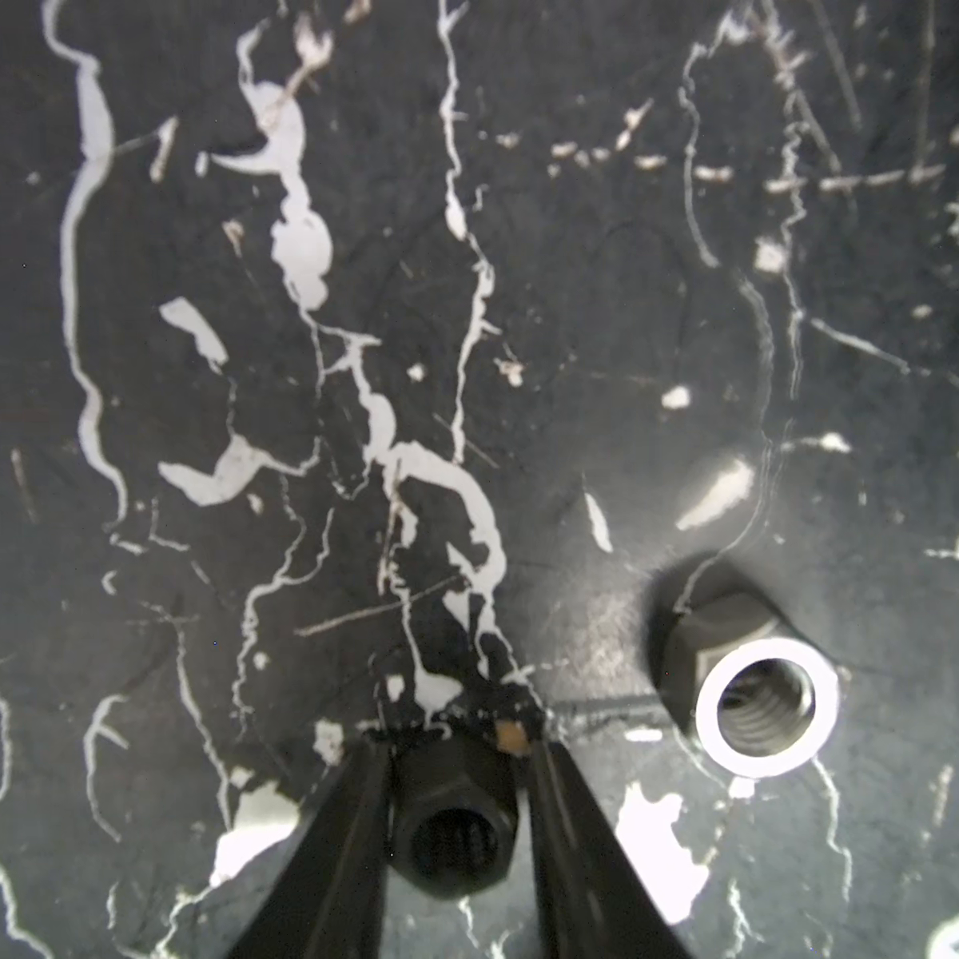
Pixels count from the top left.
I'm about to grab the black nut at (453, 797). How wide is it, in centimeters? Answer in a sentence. A grasp on the black nut at (453, 797) requires a jaw opening of about 2.0 cm.
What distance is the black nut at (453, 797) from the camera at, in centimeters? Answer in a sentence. From where the picture was taken, the black nut at (453, 797) is about 8.5 cm away.
